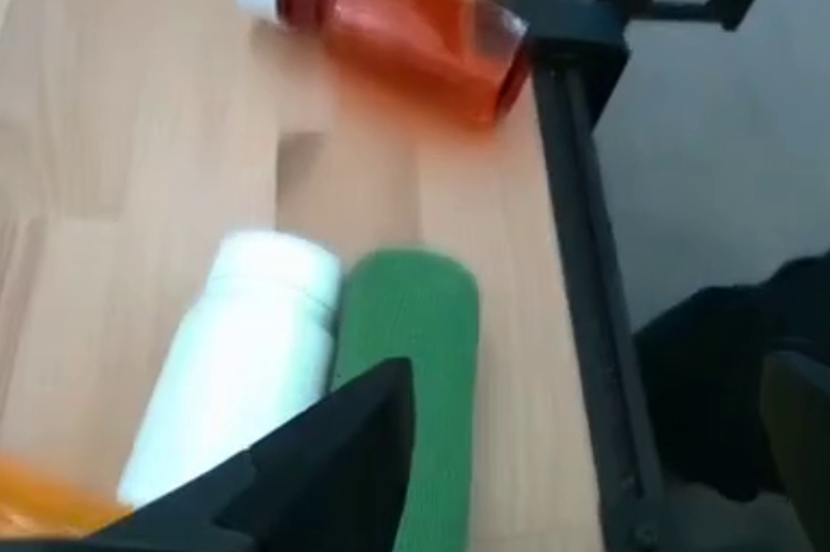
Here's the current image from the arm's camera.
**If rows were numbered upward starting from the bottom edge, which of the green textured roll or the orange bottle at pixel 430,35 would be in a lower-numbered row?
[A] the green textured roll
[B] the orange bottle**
A

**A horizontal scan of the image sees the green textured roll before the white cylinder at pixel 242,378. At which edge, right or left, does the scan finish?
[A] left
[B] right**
A

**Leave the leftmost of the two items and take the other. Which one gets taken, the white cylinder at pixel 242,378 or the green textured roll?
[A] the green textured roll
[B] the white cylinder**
A

